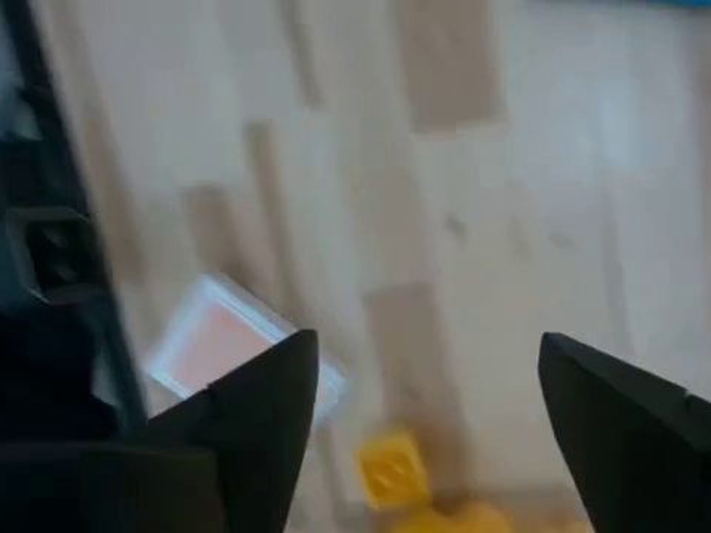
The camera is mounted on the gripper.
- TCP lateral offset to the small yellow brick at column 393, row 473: 0.6 cm left.
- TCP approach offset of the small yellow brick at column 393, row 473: 10.6 cm.
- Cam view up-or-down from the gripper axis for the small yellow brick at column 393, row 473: Down.
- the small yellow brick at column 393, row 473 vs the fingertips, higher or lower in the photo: Lower.
